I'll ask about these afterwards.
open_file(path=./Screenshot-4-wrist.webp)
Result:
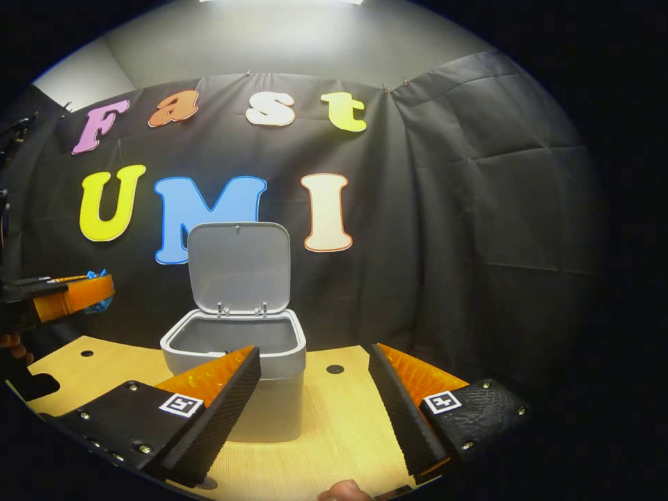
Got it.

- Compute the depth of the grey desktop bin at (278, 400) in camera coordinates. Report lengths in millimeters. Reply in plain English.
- The camera is 238 millimeters from the grey desktop bin at (278, 400).
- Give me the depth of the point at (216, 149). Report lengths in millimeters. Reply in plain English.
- I'd estimate 588 millimeters.
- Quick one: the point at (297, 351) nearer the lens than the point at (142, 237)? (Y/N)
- Y.
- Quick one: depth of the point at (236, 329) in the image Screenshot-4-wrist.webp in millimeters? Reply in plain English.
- Estimated at 393 millimeters.
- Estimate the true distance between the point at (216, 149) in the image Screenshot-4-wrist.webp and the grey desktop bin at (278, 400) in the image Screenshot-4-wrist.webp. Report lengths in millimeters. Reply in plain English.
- Somewhere around 781 millimeters.
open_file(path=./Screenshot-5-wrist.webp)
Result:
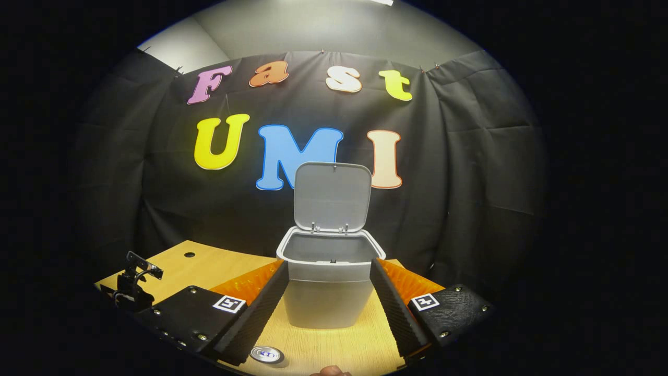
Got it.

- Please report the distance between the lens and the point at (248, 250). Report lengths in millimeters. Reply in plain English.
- Roughly 663 millimeters.
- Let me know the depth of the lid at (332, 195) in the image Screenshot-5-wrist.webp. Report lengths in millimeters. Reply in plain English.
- Close to 425 millimeters.
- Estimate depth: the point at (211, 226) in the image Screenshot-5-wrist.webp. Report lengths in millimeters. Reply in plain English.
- 626 millimeters, roughly.
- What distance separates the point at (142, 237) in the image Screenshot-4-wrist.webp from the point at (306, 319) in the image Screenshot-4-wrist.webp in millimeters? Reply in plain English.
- ~632 millimeters
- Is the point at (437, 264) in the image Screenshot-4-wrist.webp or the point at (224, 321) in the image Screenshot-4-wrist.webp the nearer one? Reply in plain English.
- the point at (224, 321) in the image Screenshot-4-wrist.webp
